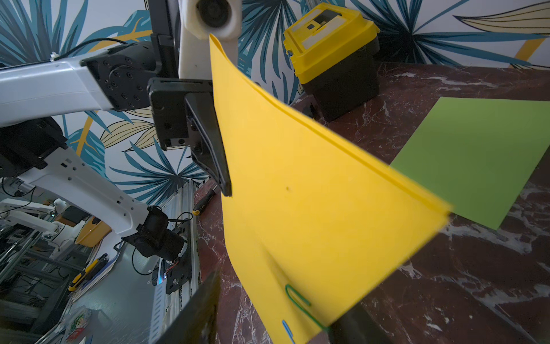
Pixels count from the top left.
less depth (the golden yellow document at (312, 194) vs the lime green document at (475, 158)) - the golden yellow document
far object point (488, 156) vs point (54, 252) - point (54, 252)
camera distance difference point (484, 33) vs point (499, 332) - 17.0 cm
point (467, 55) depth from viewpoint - 39.8 cm
